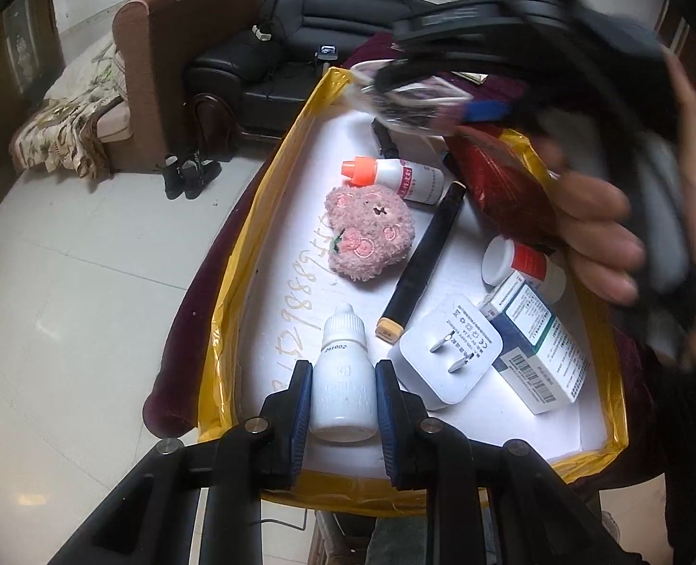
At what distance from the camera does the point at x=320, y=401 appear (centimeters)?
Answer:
9.7 cm
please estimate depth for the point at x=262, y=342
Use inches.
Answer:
5.0 in
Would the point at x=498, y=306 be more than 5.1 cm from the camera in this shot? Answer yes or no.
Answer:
Yes
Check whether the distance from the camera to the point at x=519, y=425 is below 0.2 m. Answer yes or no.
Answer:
Yes
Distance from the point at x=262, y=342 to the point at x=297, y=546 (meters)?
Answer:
0.837 m
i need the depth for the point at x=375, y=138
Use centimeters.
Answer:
22.6 cm
